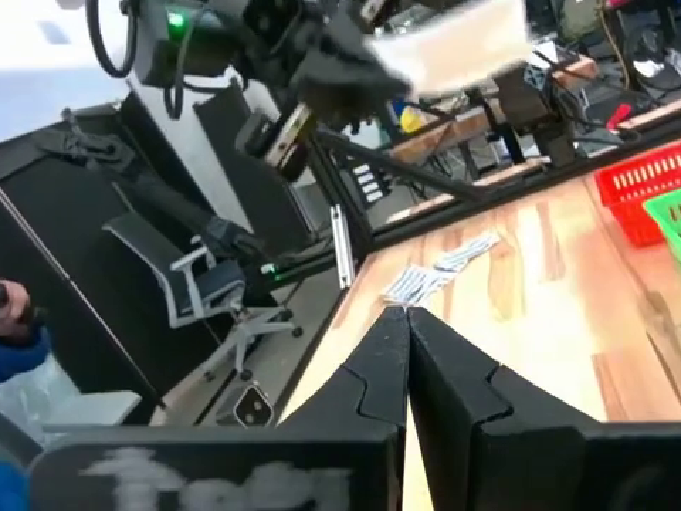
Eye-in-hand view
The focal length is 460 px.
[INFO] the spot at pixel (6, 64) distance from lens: 312.3 cm
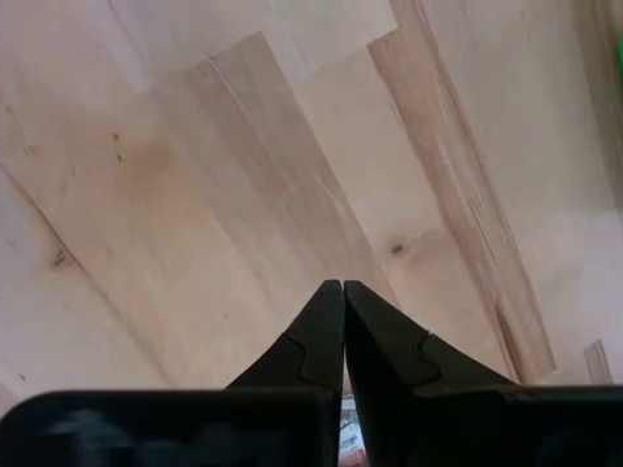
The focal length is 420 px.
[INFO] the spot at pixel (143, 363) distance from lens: 15.4 cm
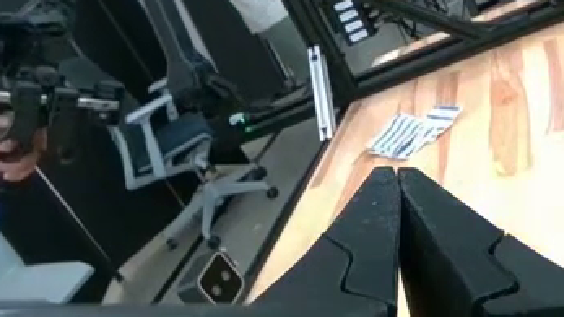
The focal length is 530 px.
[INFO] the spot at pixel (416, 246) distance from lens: 8.4 cm
